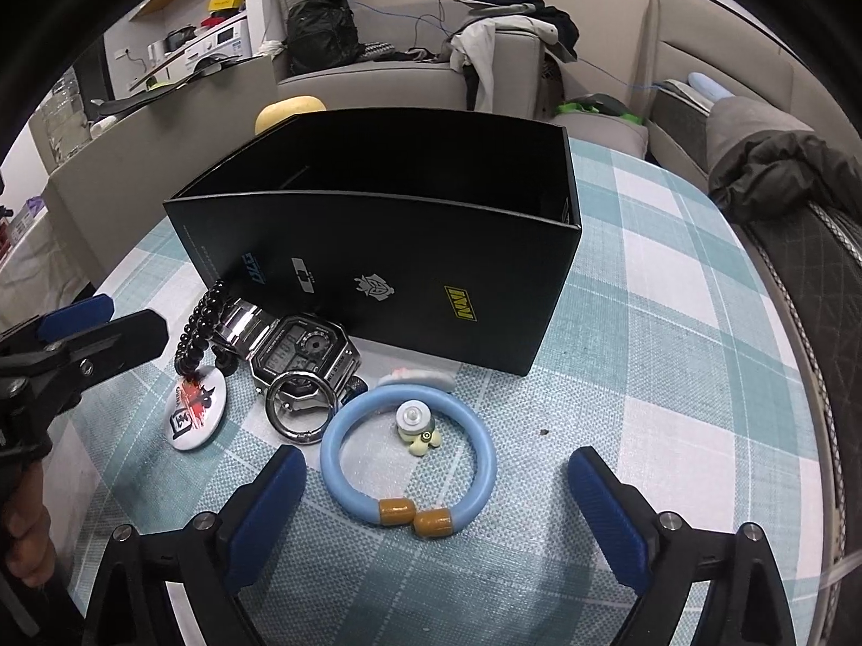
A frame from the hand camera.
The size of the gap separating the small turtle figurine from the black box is 25 mm.
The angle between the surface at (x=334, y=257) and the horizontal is 89 deg.
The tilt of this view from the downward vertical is 41 deg.
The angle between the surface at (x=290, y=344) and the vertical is 86 deg.
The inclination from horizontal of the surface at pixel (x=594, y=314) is 0 deg.
